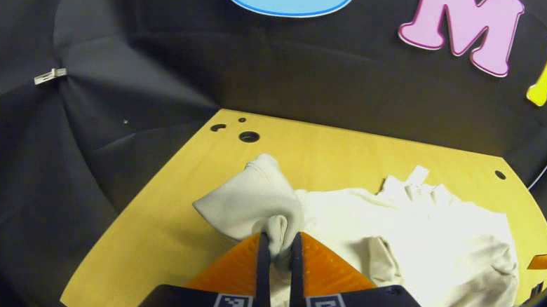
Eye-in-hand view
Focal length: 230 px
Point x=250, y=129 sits 62.6 centimeters from the camera.
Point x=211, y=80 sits 58.9 centimeters from the camera.
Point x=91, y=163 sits 50.8 centimeters from the camera.
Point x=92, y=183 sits 51.3 centimeters from the camera.
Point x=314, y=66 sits 49.8 centimeters from the camera.
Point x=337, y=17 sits 38.3 centimeters from the camera.
